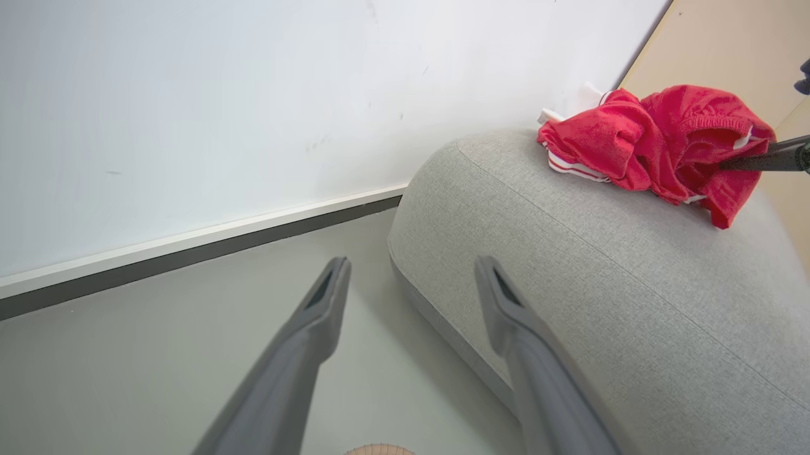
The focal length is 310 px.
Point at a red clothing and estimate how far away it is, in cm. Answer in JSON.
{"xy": [654, 141], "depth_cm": 34.5}
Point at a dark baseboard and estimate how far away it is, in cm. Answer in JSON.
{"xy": [206, 253], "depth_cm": 54.6}
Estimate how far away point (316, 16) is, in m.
0.418
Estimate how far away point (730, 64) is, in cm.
108.4
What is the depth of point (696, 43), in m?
1.142
